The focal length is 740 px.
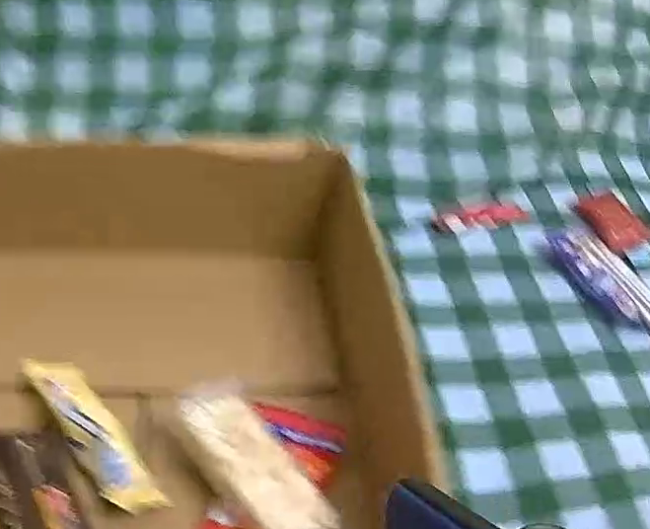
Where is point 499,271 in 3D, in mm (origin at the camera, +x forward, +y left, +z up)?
(612, -149, -5)

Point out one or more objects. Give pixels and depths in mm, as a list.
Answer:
- box (381, 278): 412 mm

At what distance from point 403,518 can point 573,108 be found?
67.5cm

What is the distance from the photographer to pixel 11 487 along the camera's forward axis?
358 millimetres

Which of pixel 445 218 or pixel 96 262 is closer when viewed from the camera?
pixel 96 262

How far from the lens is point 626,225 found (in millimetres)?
661

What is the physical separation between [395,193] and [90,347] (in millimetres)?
321

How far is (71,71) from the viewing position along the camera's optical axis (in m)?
0.669

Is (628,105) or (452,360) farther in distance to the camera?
(628,105)

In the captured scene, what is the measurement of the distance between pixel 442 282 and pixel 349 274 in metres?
0.149

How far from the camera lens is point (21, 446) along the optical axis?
37.5 cm

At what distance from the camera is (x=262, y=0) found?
0.688 metres

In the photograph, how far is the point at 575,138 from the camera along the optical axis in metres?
0.726

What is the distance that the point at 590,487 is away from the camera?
45.7cm

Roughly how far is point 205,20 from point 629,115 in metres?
0.472

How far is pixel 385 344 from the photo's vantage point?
40.1 centimetres

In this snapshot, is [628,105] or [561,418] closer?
[561,418]

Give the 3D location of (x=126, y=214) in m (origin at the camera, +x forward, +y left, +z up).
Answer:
(0.503, 0.139, 0.036)
